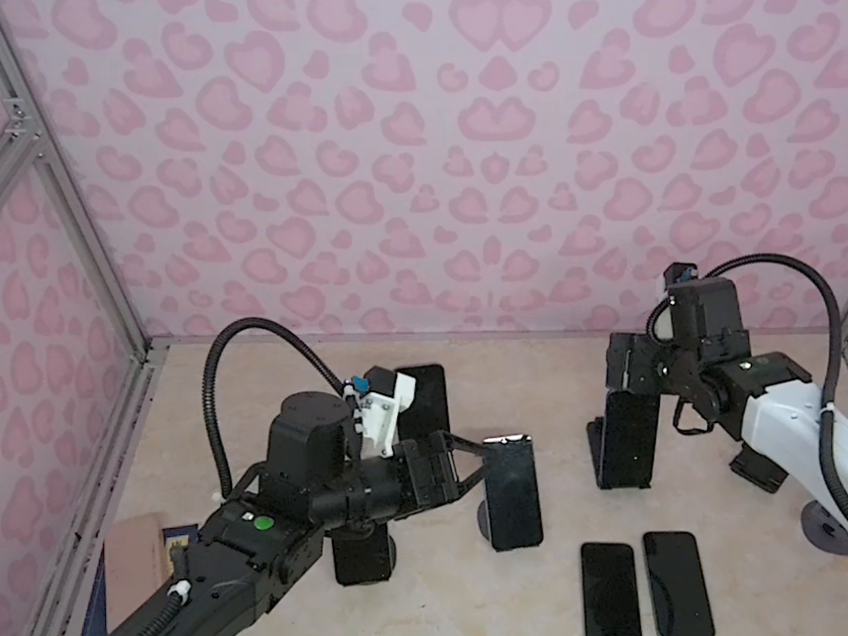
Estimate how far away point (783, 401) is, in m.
0.63
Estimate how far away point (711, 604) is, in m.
0.93
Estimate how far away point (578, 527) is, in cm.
100.8
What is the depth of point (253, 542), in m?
0.57
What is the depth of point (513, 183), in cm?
105.3
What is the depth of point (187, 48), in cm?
89.9
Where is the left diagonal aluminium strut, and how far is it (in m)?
(27, 135), 0.913 m
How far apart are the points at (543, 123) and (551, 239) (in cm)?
18.6
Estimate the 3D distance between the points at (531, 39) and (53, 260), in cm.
70.4
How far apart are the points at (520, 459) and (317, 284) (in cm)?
45.5
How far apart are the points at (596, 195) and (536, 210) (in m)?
0.09
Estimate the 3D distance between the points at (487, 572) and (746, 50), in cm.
73.2
